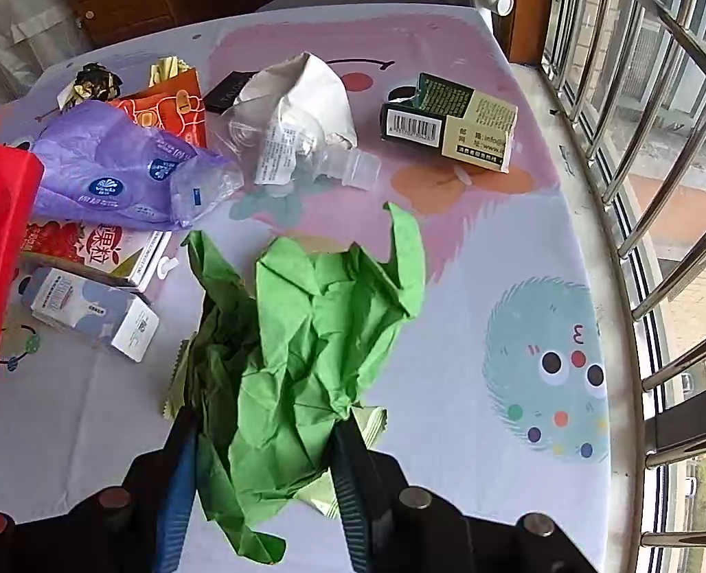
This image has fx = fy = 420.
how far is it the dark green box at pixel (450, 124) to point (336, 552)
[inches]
About 10.8 inches.
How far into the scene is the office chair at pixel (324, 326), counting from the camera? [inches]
No office chair in this image.
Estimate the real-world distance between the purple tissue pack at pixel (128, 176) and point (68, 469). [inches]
About 8.3 inches.
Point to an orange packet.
(169, 110)
